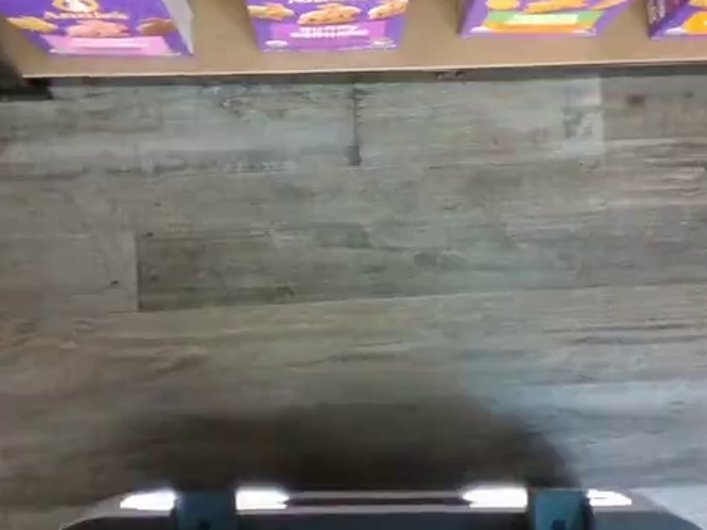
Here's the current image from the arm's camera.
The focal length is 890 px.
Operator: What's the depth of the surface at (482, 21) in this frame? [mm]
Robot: 848 mm
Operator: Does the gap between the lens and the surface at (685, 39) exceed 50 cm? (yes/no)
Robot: yes
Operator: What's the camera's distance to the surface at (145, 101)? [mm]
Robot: 962 mm
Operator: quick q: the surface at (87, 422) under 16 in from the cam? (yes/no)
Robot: no
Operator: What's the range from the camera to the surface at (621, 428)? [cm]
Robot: 93.8 cm
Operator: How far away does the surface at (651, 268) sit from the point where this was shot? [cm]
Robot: 95.5 cm
